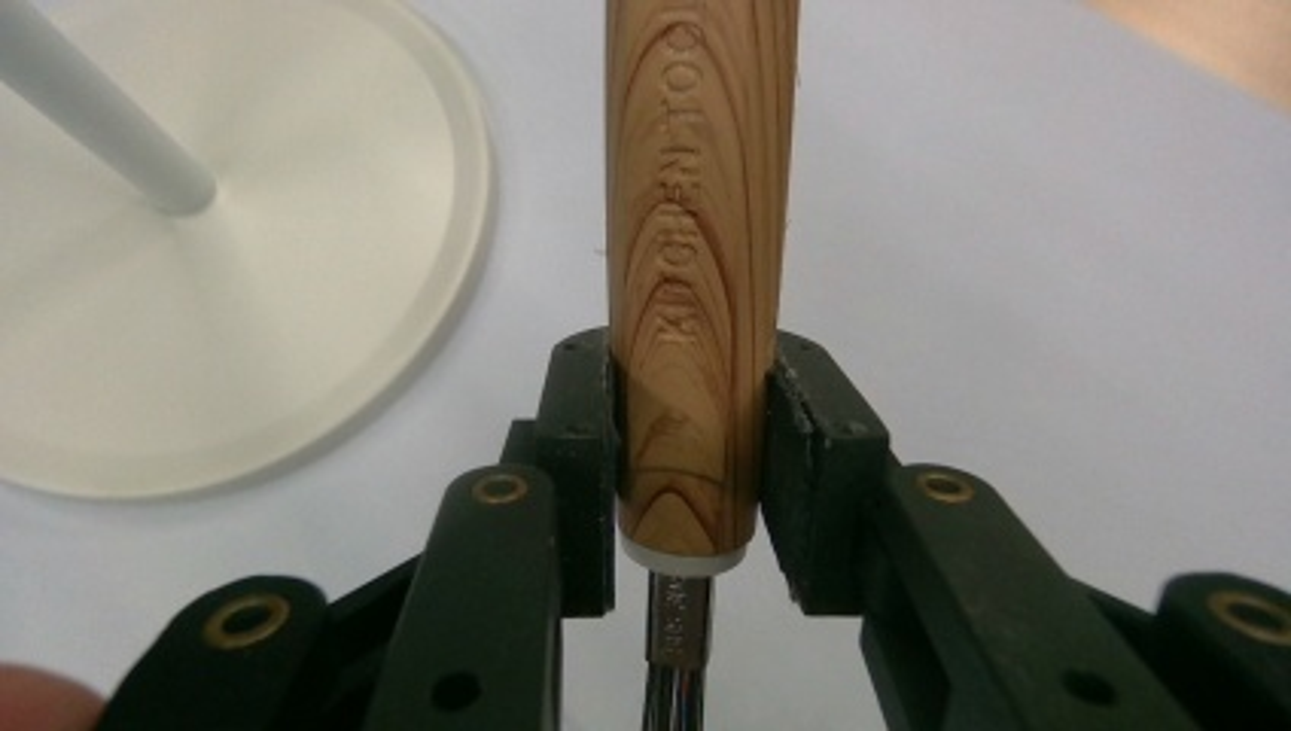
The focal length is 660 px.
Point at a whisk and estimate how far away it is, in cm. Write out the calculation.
Location: (701, 275)
Edges: (616, 365), (768, 365)
Apparent size = 768 − 616 = 152 px
Physical size ≈ 2.1 cm
Distance = focal length × physical size ÷ apparent size = 660 × 2.1 ÷ 152 = 9.1 cm
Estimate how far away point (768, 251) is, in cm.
8.7
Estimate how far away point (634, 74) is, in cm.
8.1
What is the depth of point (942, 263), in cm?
23.0
